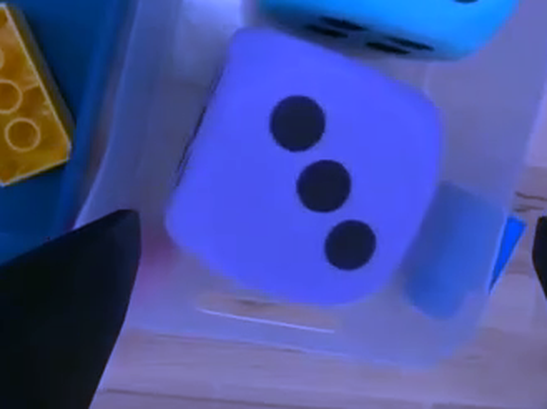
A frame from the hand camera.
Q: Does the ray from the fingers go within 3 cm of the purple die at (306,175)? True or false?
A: True
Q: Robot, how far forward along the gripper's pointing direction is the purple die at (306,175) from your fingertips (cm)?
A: Approximately 5.6 cm.
